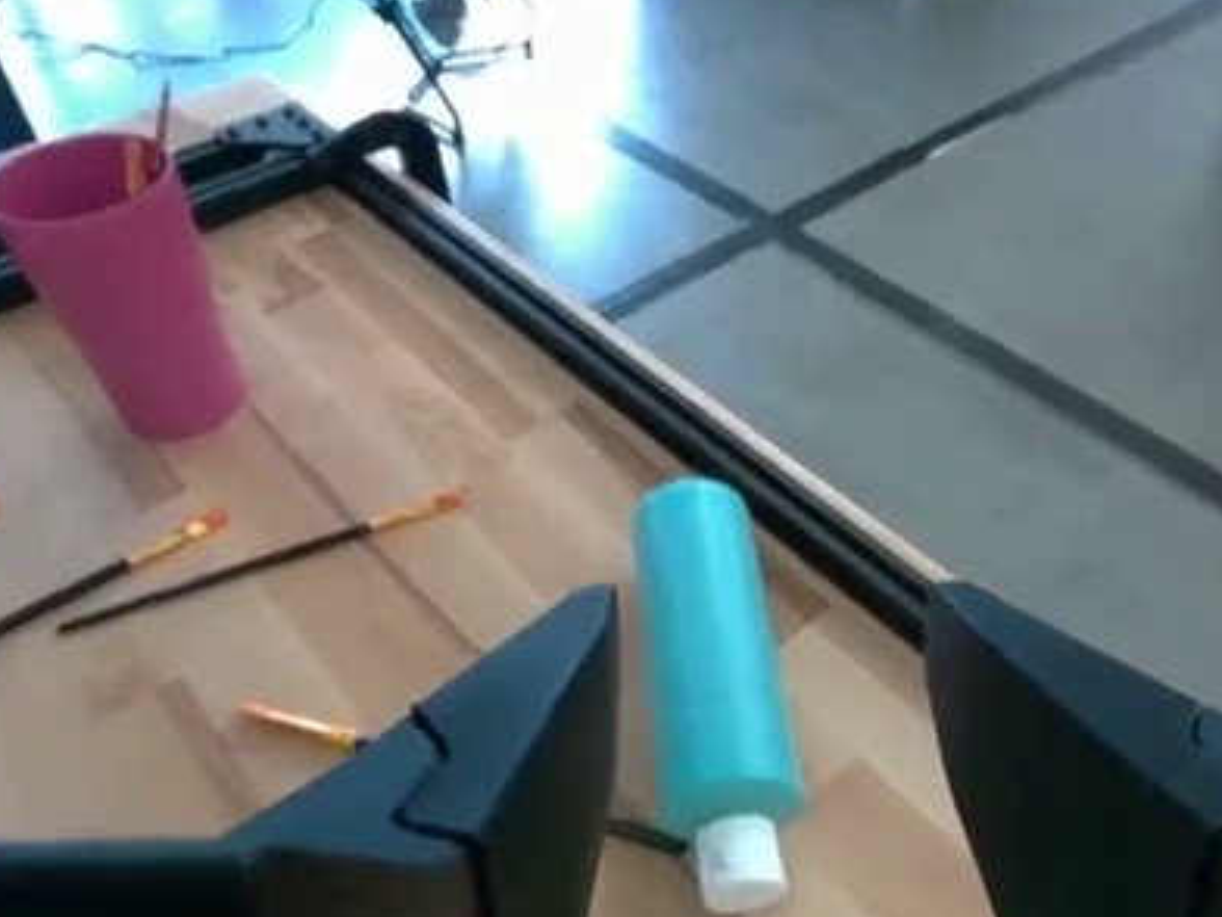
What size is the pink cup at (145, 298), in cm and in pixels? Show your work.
True span ≈ 14.3 cm
Edge pixels: (51, 142), (220, 422)
Span in the image = √((220 − 51)² + (422 − 142)²) = 327 px
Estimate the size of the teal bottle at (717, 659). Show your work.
True span ≈ 16.1 cm
Edge pixels: (701, 482), (741, 911)
Span in the image = √((741 − 701)² + (911 − 482)²) = 431 px
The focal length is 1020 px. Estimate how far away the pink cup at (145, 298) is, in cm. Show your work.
Distance = focal length × true span ÷ span in the image = 1020 × 14.3 ÷ 327 = 44.6 cm
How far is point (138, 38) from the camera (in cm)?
278.4
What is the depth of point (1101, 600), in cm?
145.9
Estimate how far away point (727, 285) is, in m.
1.990
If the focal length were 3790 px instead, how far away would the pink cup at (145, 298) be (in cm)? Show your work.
Distance = focal length × true span ÷ span in the image = 3790 × 14.3 ÷ 327 = 165.7 cm
